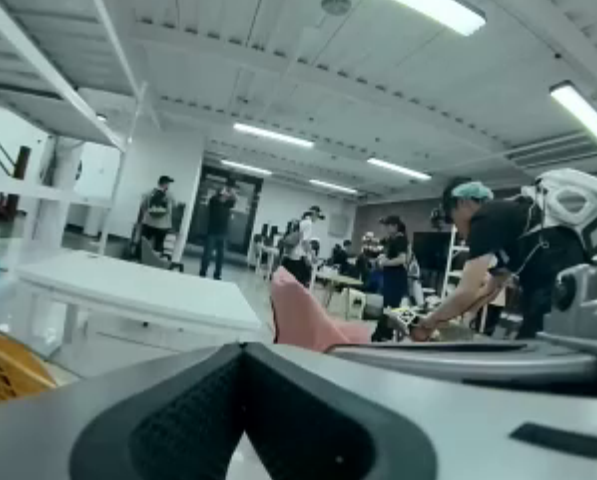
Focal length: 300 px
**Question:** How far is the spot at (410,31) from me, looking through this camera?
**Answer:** Around 7.1 ft.

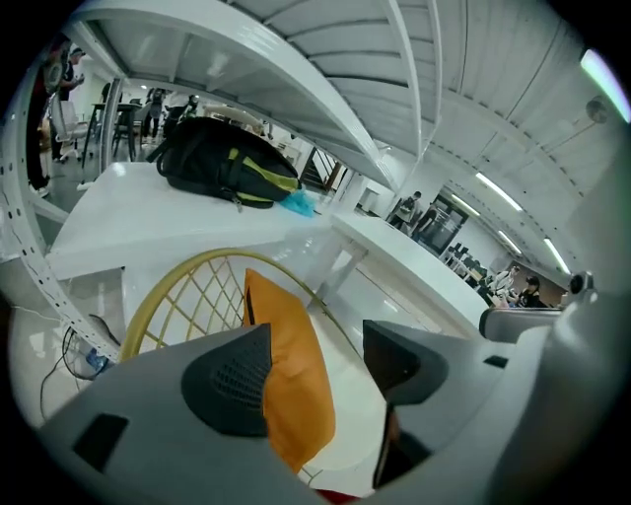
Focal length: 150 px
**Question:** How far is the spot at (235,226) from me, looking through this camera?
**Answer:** Around 1.1 ft.

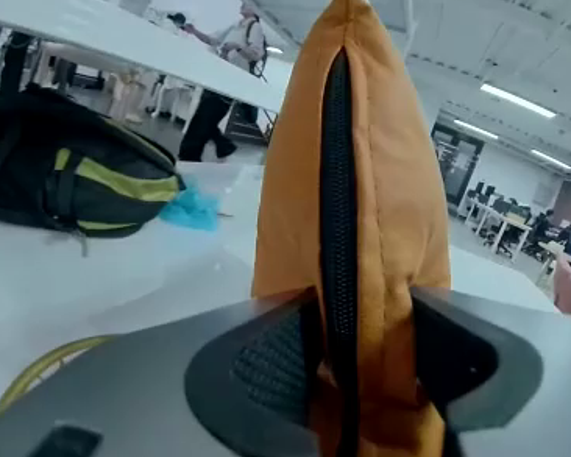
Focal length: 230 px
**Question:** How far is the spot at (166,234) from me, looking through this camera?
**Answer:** Around 1.8 ft.

